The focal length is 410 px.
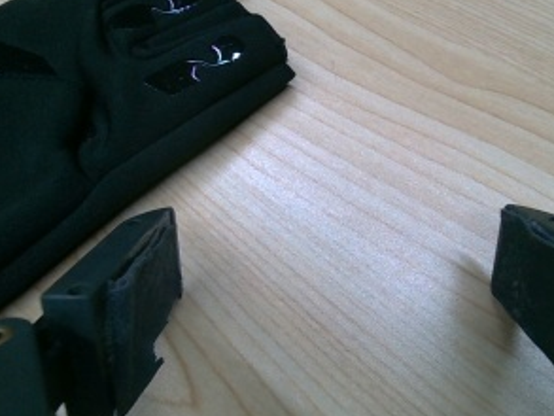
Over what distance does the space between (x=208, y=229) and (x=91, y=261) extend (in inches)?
1.72

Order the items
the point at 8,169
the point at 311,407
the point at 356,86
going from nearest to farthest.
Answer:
the point at 311,407, the point at 8,169, the point at 356,86

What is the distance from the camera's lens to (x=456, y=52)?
14.2 centimetres

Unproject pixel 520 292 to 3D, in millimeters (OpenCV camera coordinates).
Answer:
(49, 17, 79)

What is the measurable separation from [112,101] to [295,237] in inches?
2.60

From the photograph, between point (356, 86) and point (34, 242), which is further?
point (356, 86)

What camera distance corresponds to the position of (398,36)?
14.7 cm

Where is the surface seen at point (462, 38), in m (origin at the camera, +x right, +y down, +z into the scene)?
(0.068, -0.062, 0.145)

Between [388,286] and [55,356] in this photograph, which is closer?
[55,356]

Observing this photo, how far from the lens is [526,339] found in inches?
3.84

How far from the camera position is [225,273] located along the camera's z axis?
107 millimetres

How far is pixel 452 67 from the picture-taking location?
0.138m

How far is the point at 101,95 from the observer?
0.123 m

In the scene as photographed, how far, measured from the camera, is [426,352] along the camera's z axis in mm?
97

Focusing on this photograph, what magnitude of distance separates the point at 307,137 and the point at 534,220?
6.9 cm

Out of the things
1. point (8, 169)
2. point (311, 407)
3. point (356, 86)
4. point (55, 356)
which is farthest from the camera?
point (356, 86)

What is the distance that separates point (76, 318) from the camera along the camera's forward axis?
6.2cm

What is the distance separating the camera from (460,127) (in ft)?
0.413

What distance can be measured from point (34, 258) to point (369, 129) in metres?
0.100

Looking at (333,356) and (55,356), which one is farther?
(333,356)

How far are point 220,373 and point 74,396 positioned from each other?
3.6cm

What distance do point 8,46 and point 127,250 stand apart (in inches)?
4.06

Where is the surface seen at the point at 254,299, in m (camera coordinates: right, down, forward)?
(-0.006, 0.023, 0.104)
